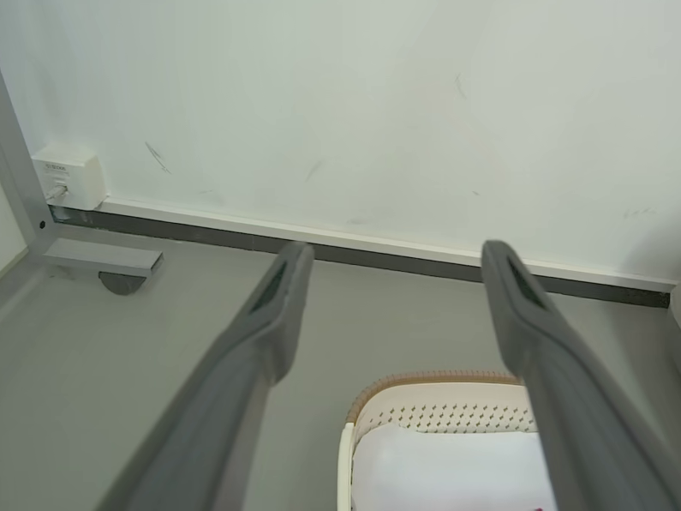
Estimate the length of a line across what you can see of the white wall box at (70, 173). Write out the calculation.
Actual size ≈ 11.1 cm
Edge pixels: (61, 144), (82, 208)
Size in the image = sqrt((82 - 61)^2 + (208 - 144)^2) = 67 px
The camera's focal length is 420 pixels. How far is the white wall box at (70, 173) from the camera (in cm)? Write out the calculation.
Depth = focal length * actual size / size in the image = 420 * 11.1 / 67 = 69.6 cm
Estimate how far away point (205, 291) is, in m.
0.704
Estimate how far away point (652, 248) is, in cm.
77.7
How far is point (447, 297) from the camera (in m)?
0.785
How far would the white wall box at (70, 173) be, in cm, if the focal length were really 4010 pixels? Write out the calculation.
Depth = focal length * actual size / size in the image = 4010 * 11.1 / 67 = 664.3 cm
